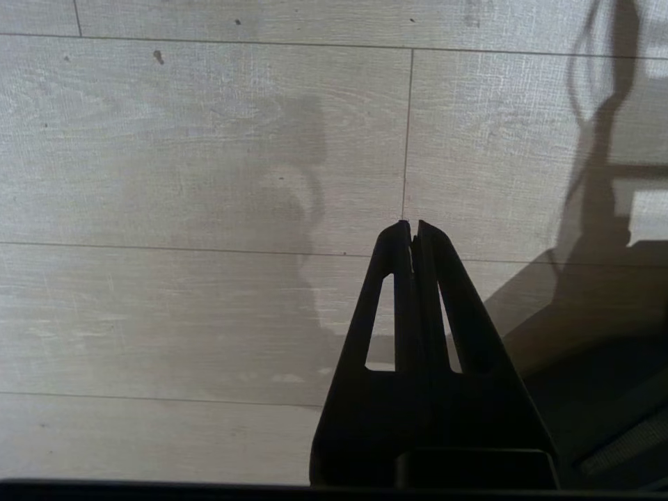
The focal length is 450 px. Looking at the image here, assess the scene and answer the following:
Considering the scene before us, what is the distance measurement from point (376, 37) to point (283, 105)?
10.1 centimetres

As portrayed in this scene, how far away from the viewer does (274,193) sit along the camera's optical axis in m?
0.448

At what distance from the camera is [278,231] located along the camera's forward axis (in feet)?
1.518

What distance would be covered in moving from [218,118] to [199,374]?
11.52 inches

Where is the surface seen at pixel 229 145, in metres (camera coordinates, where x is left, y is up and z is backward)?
(0.096, 0.098, -0.435)

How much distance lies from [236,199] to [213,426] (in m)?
0.296

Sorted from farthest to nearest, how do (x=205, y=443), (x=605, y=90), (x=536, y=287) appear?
(x=205, y=443), (x=536, y=287), (x=605, y=90)

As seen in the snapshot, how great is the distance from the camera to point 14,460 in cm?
62.5

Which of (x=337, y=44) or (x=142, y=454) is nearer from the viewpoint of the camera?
(x=337, y=44)

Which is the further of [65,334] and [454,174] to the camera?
[65,334]

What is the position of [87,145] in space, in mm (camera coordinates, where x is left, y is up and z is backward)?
(232, 99, -450)

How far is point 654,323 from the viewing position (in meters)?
0.460

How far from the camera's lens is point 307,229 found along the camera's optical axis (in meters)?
0.459

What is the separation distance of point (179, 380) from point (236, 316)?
117 mm

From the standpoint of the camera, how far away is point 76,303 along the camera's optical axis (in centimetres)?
52.0

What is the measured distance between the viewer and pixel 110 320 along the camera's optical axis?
1.721 feet

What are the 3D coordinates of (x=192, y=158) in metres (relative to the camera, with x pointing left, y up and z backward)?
(0.132, 0.087, -0.444)

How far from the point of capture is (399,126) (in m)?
0.412

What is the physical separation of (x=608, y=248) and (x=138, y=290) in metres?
0.492

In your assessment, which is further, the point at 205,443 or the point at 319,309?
the point at 205,443

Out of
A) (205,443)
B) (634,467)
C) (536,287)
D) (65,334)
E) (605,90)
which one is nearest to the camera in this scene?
(634,467)

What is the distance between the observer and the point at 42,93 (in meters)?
0.435

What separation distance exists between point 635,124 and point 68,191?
0.542 meters
